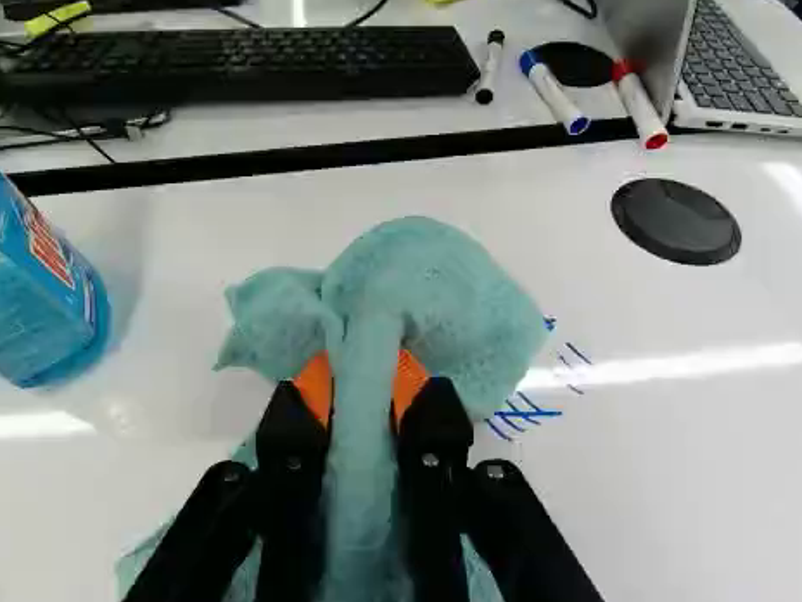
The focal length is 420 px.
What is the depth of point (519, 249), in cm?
29.9
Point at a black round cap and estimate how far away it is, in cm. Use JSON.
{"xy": [671, 218], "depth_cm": 30.7}
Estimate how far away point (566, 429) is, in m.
0.227
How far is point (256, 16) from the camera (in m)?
0.500
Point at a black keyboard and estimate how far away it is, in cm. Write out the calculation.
Position in the image: (363, 63)
Edges: (9, 71), (472, 60)
Apparent size = √((472 − 9)² + (71 − 60)²) = 463 px
True size ≈ 43.2 cm
Distance from the camera = focal length × true size / apparent size = 420 × 43.2 / 463 = 39.2 cm
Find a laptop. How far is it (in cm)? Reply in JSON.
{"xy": [728, 59], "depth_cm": 40.5}
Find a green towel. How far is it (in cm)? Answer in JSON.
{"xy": [413, 284], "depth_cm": 15.9}
